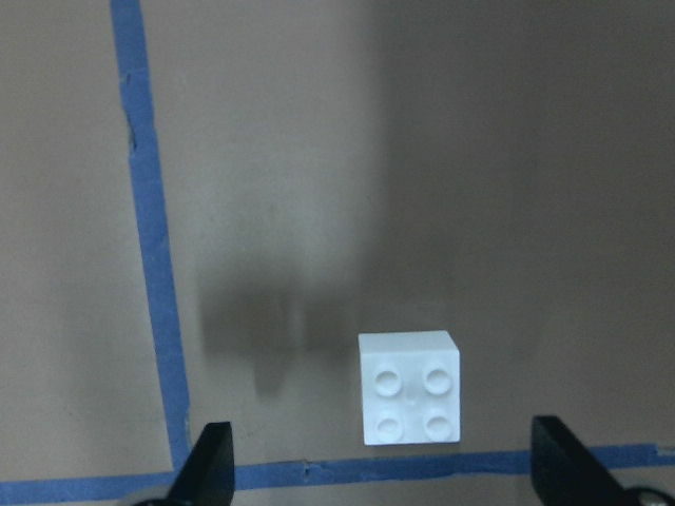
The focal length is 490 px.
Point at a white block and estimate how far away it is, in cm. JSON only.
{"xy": [408, 368], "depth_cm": 15.9}
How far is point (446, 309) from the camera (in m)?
0.174
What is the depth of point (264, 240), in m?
0.169
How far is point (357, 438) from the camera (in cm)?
18.3
